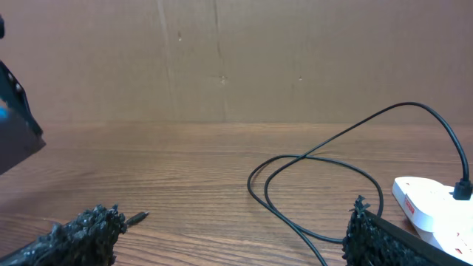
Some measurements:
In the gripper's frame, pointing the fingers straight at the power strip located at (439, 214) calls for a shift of 21.9 centimetres right and 11.5 centimetres down.
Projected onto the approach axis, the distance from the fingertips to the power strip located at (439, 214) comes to 12.5 centimetres.
